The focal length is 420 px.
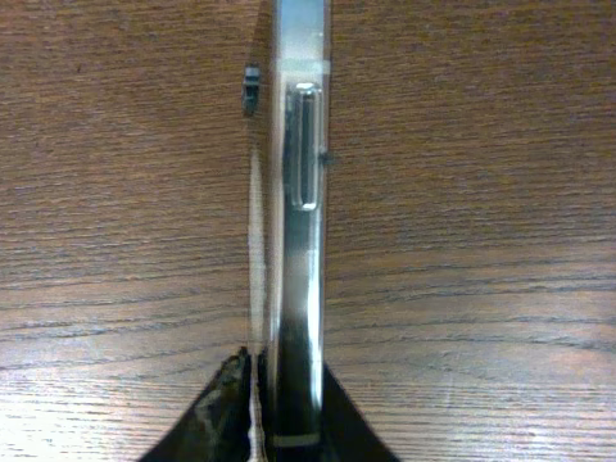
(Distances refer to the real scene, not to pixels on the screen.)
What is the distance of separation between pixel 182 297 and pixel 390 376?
70 millimetres

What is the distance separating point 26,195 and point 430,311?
132 millimetres

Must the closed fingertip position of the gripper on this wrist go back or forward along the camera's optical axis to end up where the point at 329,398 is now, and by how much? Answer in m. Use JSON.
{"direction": "back", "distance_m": 0.023}

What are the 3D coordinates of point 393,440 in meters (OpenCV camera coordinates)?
(0.027, 0.067, 0.135)

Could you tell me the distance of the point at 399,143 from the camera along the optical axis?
123 millimetres

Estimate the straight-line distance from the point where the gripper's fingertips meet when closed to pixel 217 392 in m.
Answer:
0.02

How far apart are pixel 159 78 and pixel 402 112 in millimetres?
72

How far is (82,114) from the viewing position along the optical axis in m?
0.12

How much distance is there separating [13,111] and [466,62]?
13.7 centimetres

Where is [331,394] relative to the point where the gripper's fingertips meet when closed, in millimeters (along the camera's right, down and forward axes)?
(11, -5, -21)

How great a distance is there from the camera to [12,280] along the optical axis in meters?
0.13

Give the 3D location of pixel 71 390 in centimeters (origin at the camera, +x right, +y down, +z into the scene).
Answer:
(-8.1, 5.5, 13.6)

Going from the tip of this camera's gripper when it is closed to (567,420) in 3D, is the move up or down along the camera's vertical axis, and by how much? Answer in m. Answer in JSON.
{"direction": "down", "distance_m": 0.025}

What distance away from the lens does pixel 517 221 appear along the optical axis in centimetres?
12.5

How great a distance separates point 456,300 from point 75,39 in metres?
0.14

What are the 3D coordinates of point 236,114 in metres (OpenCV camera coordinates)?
(-0.021, -0.035, 0.123)

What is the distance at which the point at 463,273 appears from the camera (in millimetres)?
127

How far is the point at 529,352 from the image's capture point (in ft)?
0.43

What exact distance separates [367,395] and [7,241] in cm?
12.7

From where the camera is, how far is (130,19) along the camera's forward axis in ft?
0.39

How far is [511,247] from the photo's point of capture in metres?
0.13

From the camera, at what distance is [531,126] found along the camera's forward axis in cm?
12.2
